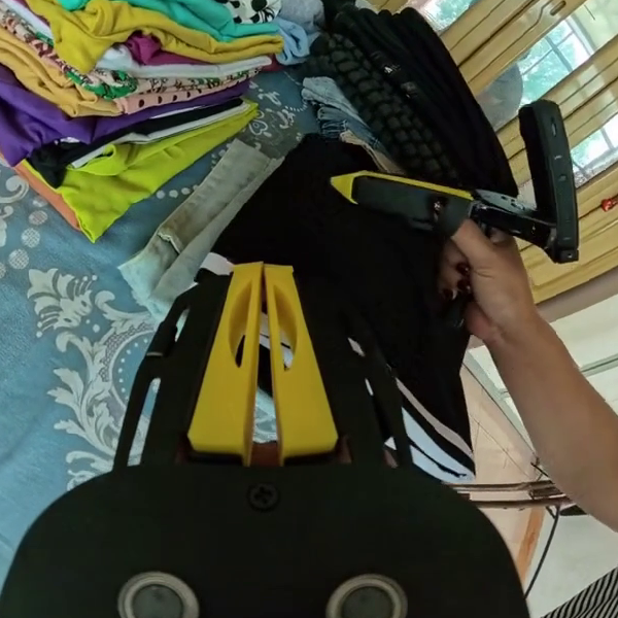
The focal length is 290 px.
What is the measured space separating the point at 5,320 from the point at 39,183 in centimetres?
16.1

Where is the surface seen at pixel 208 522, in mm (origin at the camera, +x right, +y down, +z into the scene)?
(-17, 41, 45)

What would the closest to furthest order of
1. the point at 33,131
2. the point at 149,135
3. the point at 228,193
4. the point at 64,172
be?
the point at 33,131 → the point at 64,172 → the point at 149,135 → the point at 228,193

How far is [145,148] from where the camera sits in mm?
281

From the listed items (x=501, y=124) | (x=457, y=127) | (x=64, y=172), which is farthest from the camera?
(x=501, y=124)

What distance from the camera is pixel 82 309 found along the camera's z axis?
0.25m

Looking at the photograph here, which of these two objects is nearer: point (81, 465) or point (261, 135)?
point (81, 465)

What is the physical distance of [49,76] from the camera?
0.420 feet

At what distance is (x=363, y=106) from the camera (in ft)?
1.70

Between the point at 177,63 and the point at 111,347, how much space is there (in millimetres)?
316

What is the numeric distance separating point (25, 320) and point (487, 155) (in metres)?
0.80

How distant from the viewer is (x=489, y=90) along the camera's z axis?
865 mm

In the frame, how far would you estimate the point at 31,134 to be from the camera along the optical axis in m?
0.14

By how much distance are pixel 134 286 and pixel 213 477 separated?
0.891 feet

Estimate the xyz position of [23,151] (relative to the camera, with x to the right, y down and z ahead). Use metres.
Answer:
(-0.241, -0.130, 0.141)

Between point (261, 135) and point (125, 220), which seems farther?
point (261, 135)

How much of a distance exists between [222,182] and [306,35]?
0.47 meters

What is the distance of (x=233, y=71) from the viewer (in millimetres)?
315

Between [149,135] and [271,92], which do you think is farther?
[271,92]

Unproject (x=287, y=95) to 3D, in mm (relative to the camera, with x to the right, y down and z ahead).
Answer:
(-35, -518, 587)

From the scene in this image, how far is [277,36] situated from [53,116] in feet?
1.28

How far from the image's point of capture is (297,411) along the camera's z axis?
0.238 feet

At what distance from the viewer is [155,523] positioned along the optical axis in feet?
0.14
